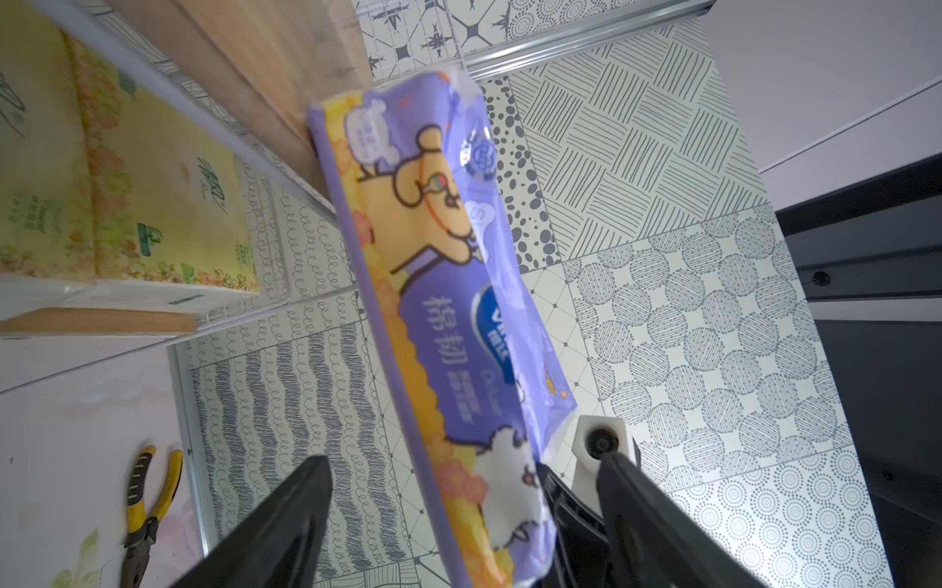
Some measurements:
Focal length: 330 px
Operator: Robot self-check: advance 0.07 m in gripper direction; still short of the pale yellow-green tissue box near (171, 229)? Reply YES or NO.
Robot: YES
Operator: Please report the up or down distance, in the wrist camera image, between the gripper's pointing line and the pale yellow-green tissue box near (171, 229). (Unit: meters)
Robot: 0.036 m up
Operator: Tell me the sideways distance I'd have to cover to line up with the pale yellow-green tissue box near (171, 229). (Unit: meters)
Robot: 0.150 m left
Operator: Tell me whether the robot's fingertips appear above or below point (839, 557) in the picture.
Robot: above
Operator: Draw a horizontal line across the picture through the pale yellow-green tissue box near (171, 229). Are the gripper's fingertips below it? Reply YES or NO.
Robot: YES
